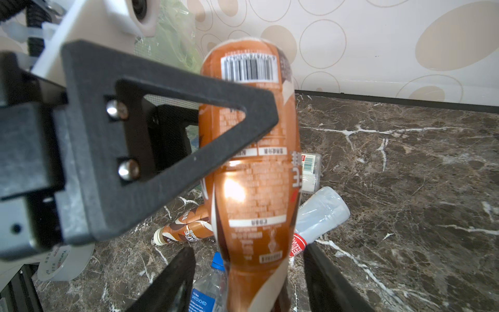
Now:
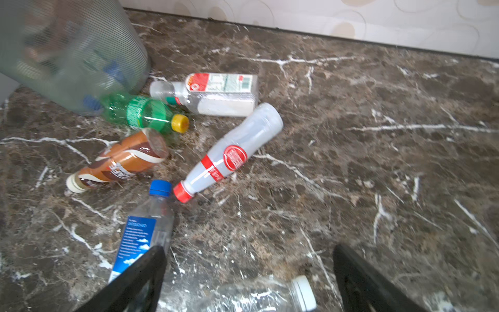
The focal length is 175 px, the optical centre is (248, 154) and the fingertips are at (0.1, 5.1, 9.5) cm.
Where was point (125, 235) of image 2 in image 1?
[189, 308]
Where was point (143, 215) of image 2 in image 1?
[205, 291]
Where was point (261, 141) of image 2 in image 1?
[323, 230]
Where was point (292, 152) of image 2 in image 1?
[362, 245]
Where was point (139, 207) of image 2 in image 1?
[202, 280]
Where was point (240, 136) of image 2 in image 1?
[300, 221]
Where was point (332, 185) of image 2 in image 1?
[422, 305]
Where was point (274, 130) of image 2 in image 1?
[338, 219]
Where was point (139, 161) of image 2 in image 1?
[206, 230]
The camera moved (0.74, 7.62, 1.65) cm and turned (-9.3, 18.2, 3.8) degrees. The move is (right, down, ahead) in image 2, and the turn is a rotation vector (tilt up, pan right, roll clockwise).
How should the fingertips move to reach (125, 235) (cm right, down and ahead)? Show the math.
Match in image 1: (189, 308)
Lens distortion: small, but non-square pixels can throw off triangulation
Estimated depth ≈ 22.9 cm
Right of the camera ≈ -16.2 cm
Down from the camera ≈ 9.9 cm
Offset = (right, down, depth) − fingertips = (-16.2, 9.9, 22.9) − (0.1, 5.1, 9.5) = (-16.3, 4.8, 13.4) cm
Is that point where the fingertips would close? no
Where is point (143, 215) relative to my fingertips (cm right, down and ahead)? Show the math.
Match in image 1: (205, 291)
Lens distortion: small, but non-square pixels can throw off triangulation
Estimated depth ≈ 23.8 cm
Right of the camera ≈ -14.3 cm
Down from the camera ≈ 7.7 cm
Offset = (right, down, depth) − fingertips = (-14.3, 7.7, 23.8) − (0.1, 5.1, 9.5) = (-14.4, 2.6, 14.3) cm
Is that point where the fingertips would close? no
